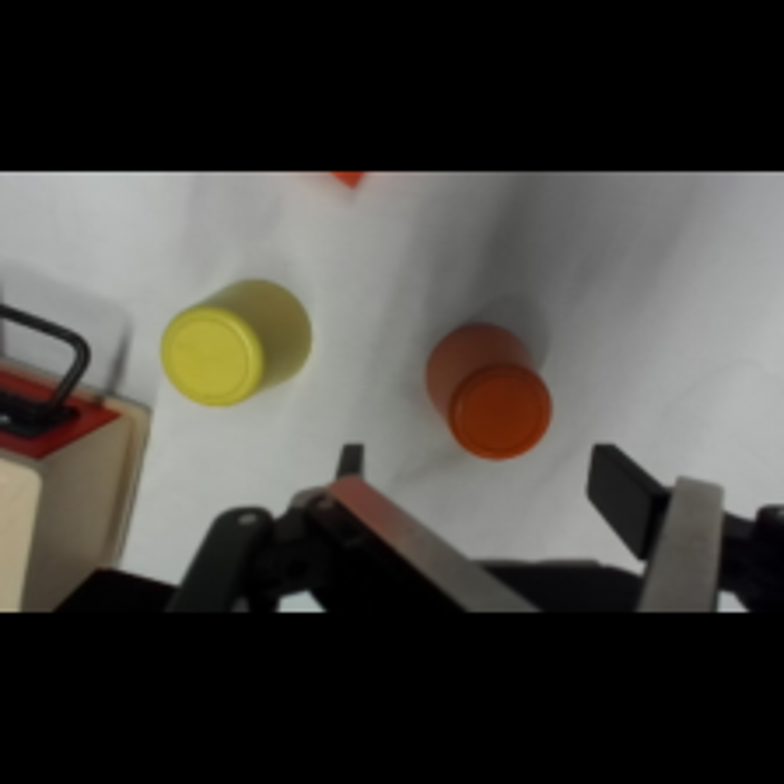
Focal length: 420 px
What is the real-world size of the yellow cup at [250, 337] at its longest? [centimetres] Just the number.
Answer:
9.3
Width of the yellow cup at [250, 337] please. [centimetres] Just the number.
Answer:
5.7
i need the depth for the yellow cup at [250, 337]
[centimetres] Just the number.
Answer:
22.9
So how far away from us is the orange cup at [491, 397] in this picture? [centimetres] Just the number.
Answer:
22.7
